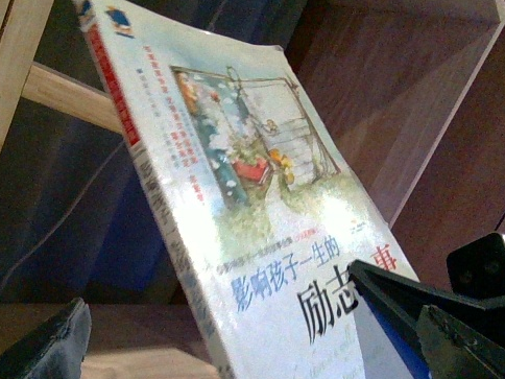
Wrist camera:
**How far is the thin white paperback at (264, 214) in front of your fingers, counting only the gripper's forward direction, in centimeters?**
8.8

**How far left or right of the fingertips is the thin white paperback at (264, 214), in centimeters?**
right 1.3

